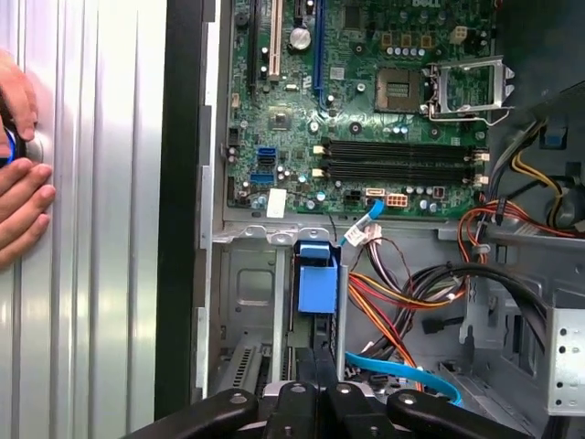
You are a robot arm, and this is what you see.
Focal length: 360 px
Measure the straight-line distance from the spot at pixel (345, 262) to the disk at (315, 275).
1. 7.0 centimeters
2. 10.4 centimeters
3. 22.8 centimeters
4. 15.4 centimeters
4. 15.4 centimeters
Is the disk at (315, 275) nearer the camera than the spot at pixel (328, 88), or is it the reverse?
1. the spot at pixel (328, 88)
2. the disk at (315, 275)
2. the disk at (315, 275)
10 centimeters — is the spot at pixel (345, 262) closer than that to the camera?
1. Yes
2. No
2. No
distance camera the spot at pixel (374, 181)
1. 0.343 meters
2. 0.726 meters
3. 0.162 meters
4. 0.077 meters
1. 0.343 meters
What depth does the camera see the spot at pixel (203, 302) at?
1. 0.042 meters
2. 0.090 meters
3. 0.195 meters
3. 0.195 meters
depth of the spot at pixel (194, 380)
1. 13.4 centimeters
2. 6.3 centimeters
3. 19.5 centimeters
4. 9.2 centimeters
3. 19.5 centimeters
